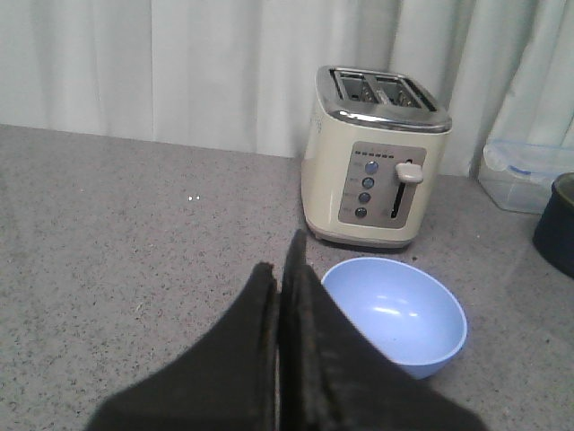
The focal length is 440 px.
<question>How far is the spot at (473, 49) from me, looking through this camera?
A. 1170 millimetres B. 2011 millimetres C. 681 millimetres</question>
<answer>C.</answer>
<question>I need the actual distance from the spot at (169, 203) to the spot at (473, 49), not the on-screen one.
A. 955 millimetres B. 513 millimetres</question>
<answer>B.</answer>
<question>Between the spot at (63, 283) and the spot at (146, 215), which is at greater depth?
A. the spot at (146, 215) B. the spot at (63, 283)</question>
<answer>A.</answer>
<question>Checking: how far is the spot at (390, 389) from the spot at (203, 244)?
A. 490 millimetres B. 305 millimetres</question>
<answer>A.</answer>
<question>I need the actual distance from the spot at (448, 169) to the spot at (63, 283), not the on-screen one.
A. 2690 millimetres B. 1306 millimetres C. 634 millimetres D. 5542 millimetres</question>
<answer>C.</answer>
<question>Give me the range from the camera to the spot at (448, 169).
A. 1428 millimetres B. 792 millimetres</question>
<answer>B.</answer>
<question>Distance from camera to the spot at (169, 203): does it exceed 970 millimetres?
A. No B. Yes</question>
<answer>A.</answer>
